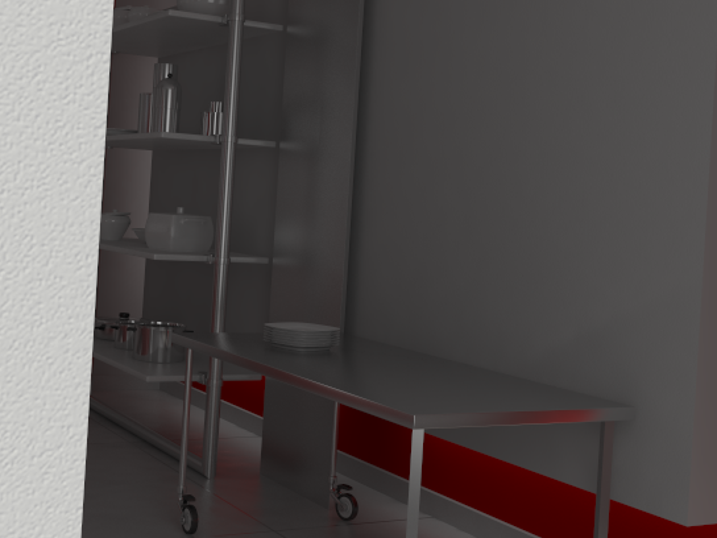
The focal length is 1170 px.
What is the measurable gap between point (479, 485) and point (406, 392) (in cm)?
130

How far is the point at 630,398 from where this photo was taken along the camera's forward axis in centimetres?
330

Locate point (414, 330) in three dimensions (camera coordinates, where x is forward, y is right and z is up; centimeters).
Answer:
(420, 20, -22)

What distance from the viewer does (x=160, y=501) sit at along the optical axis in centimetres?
449

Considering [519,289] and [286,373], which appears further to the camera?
[519,289]

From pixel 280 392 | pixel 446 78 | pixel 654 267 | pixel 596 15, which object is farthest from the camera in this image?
pixel 280 392

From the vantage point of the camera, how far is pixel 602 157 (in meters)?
3.40

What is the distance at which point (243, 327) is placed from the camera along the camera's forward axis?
213 inches

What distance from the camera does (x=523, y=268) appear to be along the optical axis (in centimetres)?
370

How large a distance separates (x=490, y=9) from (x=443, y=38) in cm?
27

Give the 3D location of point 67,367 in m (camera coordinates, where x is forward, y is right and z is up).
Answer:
(0.79, -0.20, -0.07)

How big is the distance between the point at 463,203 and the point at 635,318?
2.88 feet

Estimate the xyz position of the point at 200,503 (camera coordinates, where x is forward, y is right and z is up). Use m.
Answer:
(4.51, -0.61, -0.90)

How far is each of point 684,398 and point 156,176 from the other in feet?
12.9

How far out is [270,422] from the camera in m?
4.99

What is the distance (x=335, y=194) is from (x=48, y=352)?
12.5 feet

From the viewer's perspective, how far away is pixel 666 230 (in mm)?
3193

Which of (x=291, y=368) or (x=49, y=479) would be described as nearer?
(x=49, y=479)

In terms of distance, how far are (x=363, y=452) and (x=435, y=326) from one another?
1149mm

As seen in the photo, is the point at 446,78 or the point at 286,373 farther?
the point at 446,78

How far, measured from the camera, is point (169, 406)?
21.2 feet

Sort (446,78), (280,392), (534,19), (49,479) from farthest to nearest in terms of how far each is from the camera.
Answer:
(280,392) → (446,78) → (534,19) → (49,479)

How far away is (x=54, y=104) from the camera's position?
0.77 meters
